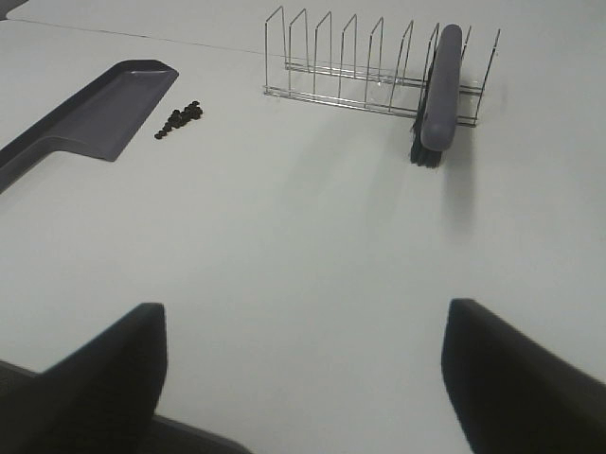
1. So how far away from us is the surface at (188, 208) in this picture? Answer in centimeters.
~51.4 cm
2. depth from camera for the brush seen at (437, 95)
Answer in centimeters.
~43.3 cm
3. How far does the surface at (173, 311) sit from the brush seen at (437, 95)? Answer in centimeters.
~30.7 cm
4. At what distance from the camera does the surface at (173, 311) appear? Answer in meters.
~0.422 m
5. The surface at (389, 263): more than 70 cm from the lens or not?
nope
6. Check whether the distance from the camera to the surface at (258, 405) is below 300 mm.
nope
